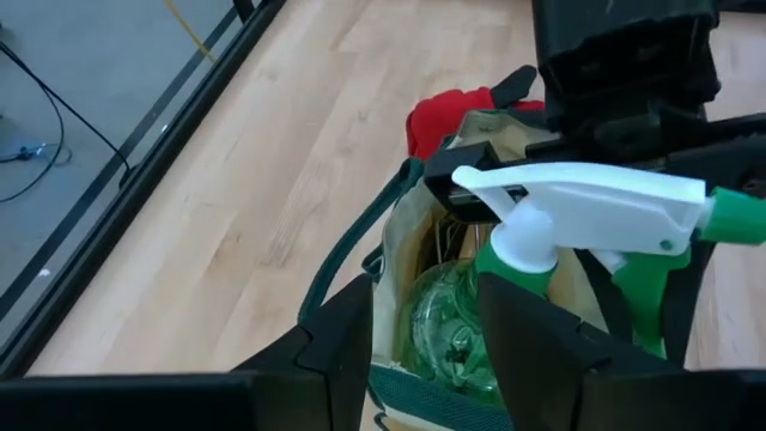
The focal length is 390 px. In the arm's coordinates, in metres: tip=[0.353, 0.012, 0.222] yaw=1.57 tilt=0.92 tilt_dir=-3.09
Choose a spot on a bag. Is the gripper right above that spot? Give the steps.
Bag: at (424, 406)
Where the gripper would land: (420, 366)
Error right in the picture ≈ 0.001 m
Error up in the picture ≈ -0.019 m
Picture right, in the arm's axes = (cos(yaw), sin(yaw)) = (cos(1.57), sin(1.57)) = (0.001, 1.000)
Picture up, in the arm's axes = (-sin(yaw), cos(yaw)) = (-1.000, 0.001)
Move = error right × picture right + error up × picture up = 0.001 × (0.001, 1.000) + (-0.019) × (-1.000, 0.001) = (0.019, 0.001) m
Goal = tip + move = (0.353, 0.012) + (0.019, 0.001) = (0.372, 0.013) m
Distance to move = √(0.019² + 0.001²) = 0.019 m
Lined up (within 0.02 m)? 0.019 < 0.02, so yes
